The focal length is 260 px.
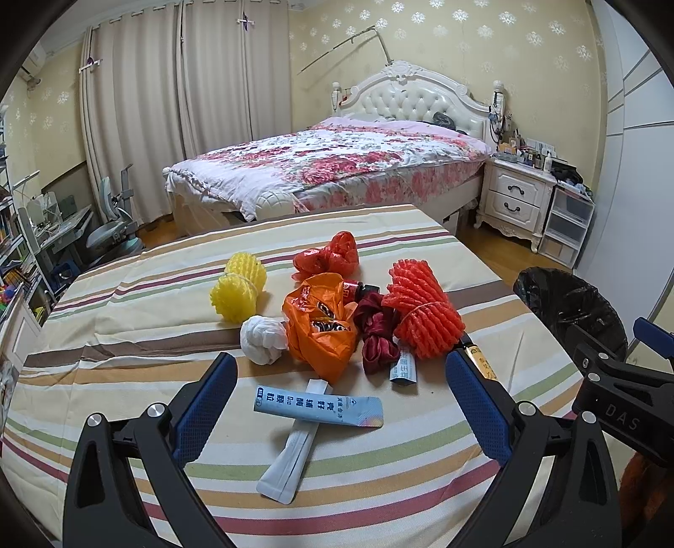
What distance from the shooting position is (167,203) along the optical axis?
2228 millimetres

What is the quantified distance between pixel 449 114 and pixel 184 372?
2396 millimetres

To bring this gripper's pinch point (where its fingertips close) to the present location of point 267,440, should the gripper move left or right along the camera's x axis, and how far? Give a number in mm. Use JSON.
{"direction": "left", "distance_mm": 52}

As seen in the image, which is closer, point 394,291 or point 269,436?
point 269,436

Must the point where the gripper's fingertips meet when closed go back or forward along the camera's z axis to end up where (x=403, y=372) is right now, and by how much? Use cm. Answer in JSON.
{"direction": "forward", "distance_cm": 5.1}

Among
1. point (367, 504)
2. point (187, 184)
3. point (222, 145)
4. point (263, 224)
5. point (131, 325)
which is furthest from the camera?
point (222, 145)

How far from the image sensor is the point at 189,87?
5.684 ft

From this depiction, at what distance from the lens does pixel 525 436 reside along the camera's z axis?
0.05 meters

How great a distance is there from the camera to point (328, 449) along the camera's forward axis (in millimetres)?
149

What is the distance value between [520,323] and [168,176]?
222.8cm

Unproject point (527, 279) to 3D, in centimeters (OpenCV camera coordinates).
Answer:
(34.2, -0.7, 38.5)

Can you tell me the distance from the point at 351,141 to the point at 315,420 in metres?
1.44

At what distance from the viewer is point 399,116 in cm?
205.0

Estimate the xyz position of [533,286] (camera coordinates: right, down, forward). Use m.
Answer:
(0.358, 0.006, 0.383)

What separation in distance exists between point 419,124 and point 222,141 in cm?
206.5

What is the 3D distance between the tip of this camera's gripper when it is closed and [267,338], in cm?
7.6

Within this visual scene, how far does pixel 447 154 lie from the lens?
3.661 ft

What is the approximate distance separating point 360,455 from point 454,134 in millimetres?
1901

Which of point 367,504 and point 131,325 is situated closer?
point 367,504

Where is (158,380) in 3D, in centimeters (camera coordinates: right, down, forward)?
(-17.3, 9.2, 18.7)

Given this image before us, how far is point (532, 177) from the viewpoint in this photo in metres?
1.25

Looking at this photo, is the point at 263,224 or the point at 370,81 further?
the point at 370,81

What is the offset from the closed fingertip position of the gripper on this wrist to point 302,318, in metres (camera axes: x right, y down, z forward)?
(-0.028, -0.008, 0.058)

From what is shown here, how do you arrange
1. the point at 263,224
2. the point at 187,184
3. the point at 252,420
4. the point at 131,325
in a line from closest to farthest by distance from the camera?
the point at 252,420
the point at 131,325
the point at 263,224
the point at 187,184

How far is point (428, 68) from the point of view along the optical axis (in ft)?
5.33

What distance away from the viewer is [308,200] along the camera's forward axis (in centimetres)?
64.6

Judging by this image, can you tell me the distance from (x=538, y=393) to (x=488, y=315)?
3.95 inches
